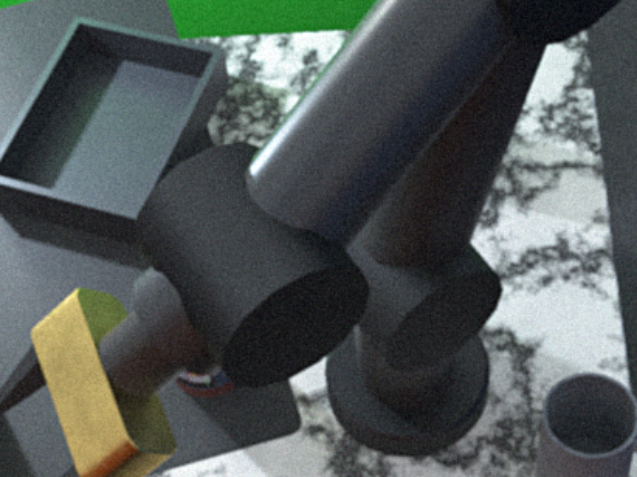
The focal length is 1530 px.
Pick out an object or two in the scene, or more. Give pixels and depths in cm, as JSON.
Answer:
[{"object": "tray", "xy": [106, 127], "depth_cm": 156.3}, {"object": "mug", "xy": [592, 428], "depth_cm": 130.6}]

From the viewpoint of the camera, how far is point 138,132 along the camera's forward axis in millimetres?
1556

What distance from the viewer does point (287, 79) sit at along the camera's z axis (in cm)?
158.6

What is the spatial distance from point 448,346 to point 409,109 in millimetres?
313

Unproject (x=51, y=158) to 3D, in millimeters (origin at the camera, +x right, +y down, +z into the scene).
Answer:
(-270, -81, 1545)

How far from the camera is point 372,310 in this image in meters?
1.17

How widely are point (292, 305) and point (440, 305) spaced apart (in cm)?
24.1

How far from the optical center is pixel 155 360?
3.326ft

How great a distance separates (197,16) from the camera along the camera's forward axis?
2.00m

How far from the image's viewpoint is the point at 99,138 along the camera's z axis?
5.104 ft

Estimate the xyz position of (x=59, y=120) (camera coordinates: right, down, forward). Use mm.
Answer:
(-267, -122, 1574)

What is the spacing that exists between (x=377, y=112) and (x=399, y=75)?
2.6 centimetres

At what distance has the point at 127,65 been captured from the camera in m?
1.61

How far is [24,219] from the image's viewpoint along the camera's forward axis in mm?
1508
